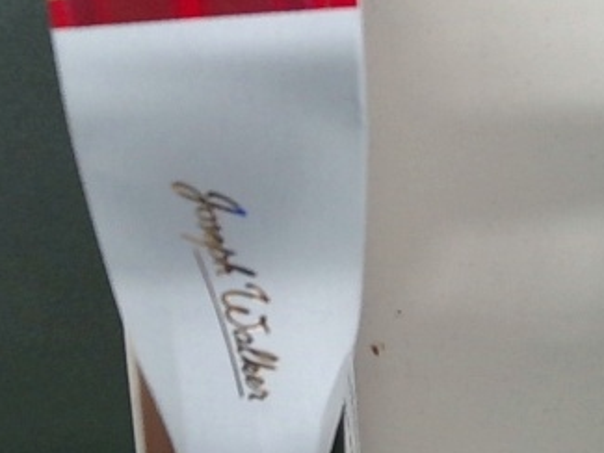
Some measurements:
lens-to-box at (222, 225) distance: 9.6 cm
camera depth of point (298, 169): 9.5 cm
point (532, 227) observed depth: 19.3 cm
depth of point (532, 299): 19.8 cm
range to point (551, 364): 20.4 cm
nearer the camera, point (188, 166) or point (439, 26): Point (188, 166)
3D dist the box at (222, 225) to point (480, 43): 11.0 cm
